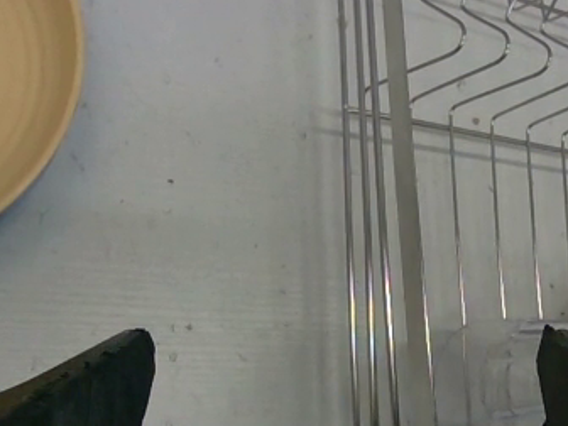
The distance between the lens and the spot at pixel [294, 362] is 340 millimeters.
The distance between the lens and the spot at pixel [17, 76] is 302 millimeters.
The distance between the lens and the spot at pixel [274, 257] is 353 millimeters.
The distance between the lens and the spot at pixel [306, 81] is 391 millimeters.
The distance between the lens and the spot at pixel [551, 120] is 459 millimeters.
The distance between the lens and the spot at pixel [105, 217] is 327 millimeters.
